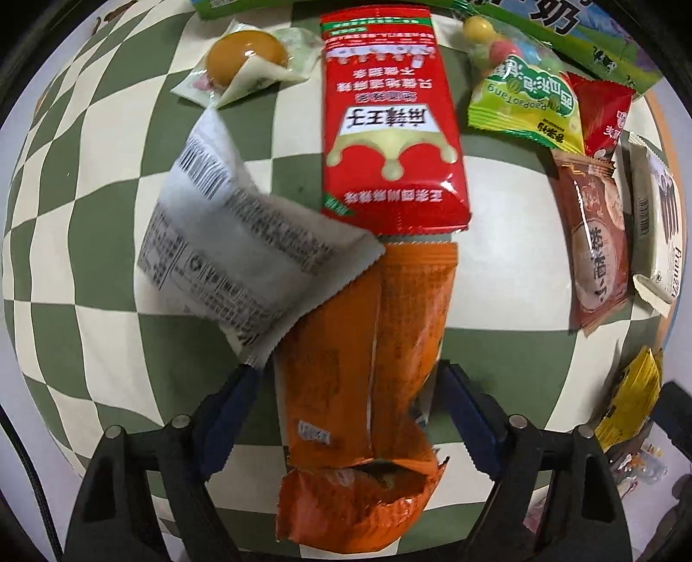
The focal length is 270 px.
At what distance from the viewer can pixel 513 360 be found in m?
0.090

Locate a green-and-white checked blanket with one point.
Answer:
(87, 242)

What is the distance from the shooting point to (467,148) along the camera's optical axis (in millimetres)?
84

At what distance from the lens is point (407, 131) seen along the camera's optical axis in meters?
0.079

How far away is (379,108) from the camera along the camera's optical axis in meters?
0.079

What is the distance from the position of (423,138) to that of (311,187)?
45 millimetres

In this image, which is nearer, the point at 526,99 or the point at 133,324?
the point at 526,99

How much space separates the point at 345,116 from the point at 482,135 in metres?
0.055

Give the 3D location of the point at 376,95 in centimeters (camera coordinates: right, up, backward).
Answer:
(1.2, 7.3, -7.9)

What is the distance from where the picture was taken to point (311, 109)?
90 millimetres

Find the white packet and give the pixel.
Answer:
(242,242)

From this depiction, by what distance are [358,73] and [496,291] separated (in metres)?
0.100

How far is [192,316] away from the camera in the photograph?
101 millimetres

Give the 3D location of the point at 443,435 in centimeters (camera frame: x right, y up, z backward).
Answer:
(4.3, -6.2, -9.9)

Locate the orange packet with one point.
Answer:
(368, 367)

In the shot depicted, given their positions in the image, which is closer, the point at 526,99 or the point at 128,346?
the point at 526,99

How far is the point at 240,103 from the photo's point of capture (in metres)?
0.092

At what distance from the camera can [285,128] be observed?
0.092m

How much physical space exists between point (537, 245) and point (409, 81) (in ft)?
0.267
